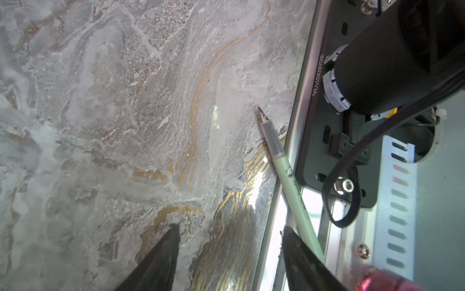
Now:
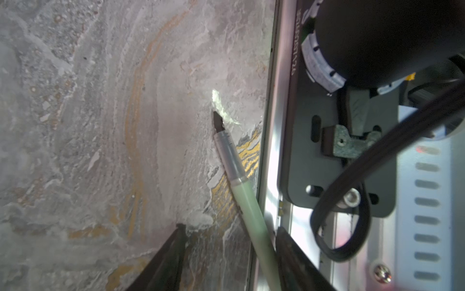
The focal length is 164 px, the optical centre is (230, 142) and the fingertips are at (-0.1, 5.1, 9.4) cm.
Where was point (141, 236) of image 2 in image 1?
[188, 186]
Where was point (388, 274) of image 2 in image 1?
[368, 251]
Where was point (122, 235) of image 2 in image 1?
[174, 182]
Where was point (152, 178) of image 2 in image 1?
[204, 145]
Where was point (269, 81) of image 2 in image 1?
[295, 97]
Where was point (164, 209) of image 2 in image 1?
[209, 170]
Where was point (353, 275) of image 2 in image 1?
[342, 252]
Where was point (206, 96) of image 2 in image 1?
[251, 96]
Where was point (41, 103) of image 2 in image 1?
[133, 73]
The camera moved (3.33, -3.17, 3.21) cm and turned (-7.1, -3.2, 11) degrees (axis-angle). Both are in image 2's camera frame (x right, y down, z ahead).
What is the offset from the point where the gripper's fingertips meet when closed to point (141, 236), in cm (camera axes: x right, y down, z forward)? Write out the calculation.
Same point in image 1: (188, 186)
Lens distortion: small
With the camera's turn undone = (188, 186) rotated by (7.1, 3.2, -11) degrees = (205, 171)
Shift in y = 171 − 236 = -65 px
Pixels from centre = 171 − 142 = 29 px
Depth = (focal length × move down − pixels from centre × move ahead) / shift = (164 × (-3.17) − 29 × 3.21) / (-65) = (-519.88 − 93.09) / (-65) = -612.97 / (-65) = 9.4 cm
Right of the camera ≈ -5.2 cm
Down from the camera ≈ 5.1 cm
Offset = (right, down, depth) − fingertips = (-5.2, 5.1, 9.4) − (-0.1, 5.1, 9.4) = (-5.1, 0.0, 0.0) cm
Would the fingertips close on that exact spot? no
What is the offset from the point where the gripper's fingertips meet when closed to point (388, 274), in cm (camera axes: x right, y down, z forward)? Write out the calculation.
Same point in image 1: (368, 251)
Lens distortion: small
With the camera's turn undone = (368, 251) rotated by (7.1, 3.2, -11) degrees = (392, 201)
Shift in y = 201 − 274 = -73 px
Pixels from centre = 201 − 142 = 59 px
Depth = (focal length × move down − pixels from centre × move ahead) / shift = (164 × (-3.17) − 59 × 3.21) / (-73) = (-519.88 − 189.39) / (-73) = -709.27 / (-73) = 9.7 cm
Right of the camera ≈ 9.4 cm
Down from the camera ≈ 7.3 cm
Offset = (right, down, depth) − fingertips = (9.4, 7.3, 9.7) − (-0.1, 5.1, 9.4) = (9.5, 2.2, 0.3) cm
Would the fingertips close on that exact spot? no
